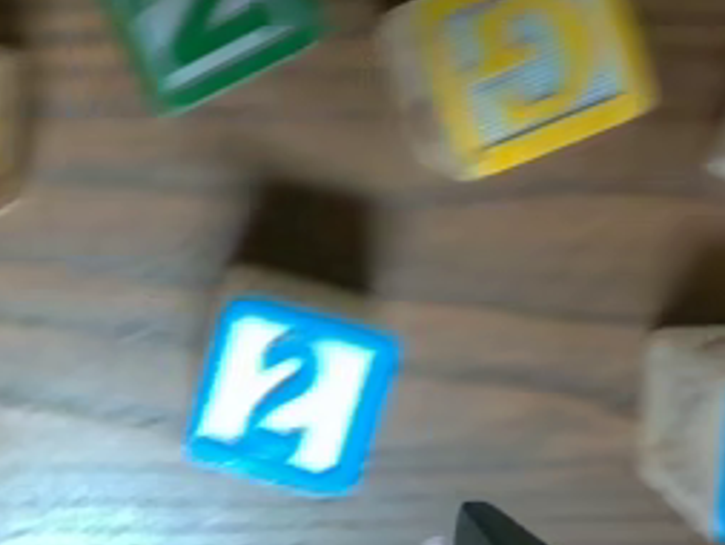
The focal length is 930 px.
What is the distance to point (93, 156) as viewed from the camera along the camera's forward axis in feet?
0.57

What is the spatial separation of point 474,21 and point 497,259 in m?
0.05

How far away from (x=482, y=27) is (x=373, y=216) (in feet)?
0.15

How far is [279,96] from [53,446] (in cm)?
8.4

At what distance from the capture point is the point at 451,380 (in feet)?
0.64

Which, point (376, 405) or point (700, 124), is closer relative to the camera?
point (376, 405)

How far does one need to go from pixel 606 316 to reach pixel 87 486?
4.29 inches

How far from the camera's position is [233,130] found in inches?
6.99

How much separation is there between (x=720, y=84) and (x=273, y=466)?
0.11m

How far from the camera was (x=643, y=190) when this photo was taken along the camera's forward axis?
192mm

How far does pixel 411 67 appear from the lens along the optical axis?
0.512ft

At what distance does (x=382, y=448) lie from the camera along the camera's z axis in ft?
0.64

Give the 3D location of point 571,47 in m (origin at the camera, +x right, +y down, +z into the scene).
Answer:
(0.031, -0.035, 0.154)

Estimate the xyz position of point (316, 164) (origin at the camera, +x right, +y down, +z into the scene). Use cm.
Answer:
(-0.9, -2.1, 18.1)

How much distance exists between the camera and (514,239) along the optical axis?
0.624 ft

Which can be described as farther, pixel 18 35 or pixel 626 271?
pixel 626 271

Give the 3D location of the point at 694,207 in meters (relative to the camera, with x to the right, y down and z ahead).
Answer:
(0.061, -0.012, 0.194)

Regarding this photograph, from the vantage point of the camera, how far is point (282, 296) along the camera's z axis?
16.3cm

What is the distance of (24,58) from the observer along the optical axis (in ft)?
0.55

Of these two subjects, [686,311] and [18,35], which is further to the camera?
[686,311]
